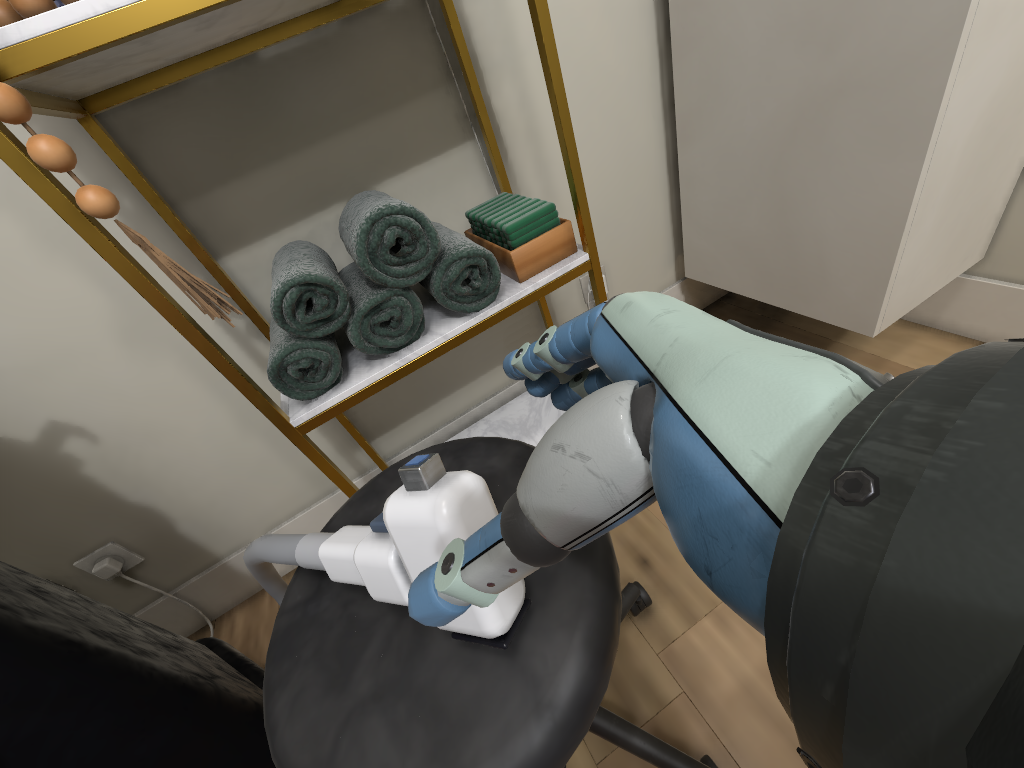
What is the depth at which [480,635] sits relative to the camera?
0.268m

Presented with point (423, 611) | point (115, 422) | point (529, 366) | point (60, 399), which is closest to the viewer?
point (423, 611)

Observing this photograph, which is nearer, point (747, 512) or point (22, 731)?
point (747, 512)

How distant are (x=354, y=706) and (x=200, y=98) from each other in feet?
2.810

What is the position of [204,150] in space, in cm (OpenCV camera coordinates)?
(-51.0, -38.7, 66.4)

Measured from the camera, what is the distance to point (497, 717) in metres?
0.261

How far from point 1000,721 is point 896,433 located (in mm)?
23

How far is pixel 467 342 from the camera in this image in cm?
105.3

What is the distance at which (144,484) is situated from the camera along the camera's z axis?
862 millimetres

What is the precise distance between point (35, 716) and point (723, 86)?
1.387 m

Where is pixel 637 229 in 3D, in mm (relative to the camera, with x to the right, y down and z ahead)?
(353, -435, 1129)

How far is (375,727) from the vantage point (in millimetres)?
279

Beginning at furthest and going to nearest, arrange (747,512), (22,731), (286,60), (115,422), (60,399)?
(115,422) → (60,399) → (286,60) → (22,731) → (747,512)

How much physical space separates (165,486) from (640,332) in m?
1.146

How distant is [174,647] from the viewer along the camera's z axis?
0.700 m

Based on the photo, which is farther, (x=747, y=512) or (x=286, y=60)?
(x=286, y=60)

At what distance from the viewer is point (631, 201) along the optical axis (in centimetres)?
107.7

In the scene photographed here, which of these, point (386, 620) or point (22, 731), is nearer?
point (386, 620)

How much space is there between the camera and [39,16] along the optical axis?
1.123 ft

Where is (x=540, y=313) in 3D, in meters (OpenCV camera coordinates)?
(0.079, -0.196, 1.114)

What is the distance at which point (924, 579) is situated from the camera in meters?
0.029

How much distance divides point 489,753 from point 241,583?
1125 mm

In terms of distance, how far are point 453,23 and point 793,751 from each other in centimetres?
127.2
